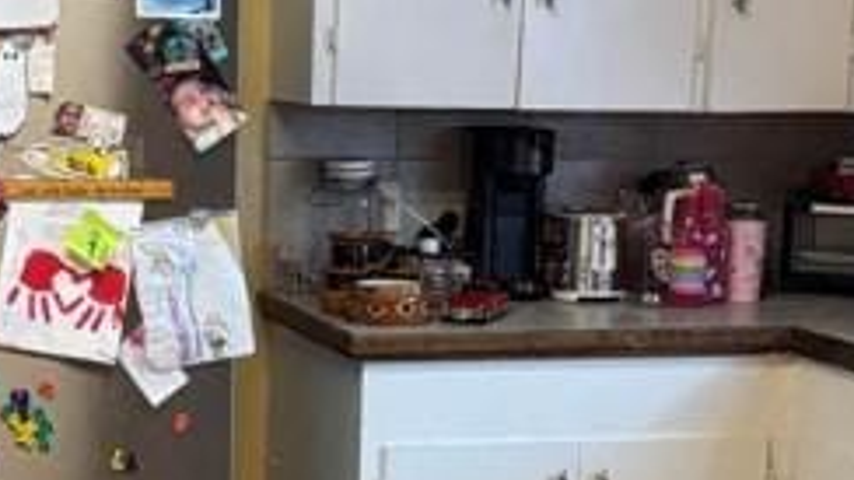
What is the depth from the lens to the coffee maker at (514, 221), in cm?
409.0
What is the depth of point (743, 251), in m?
4.086
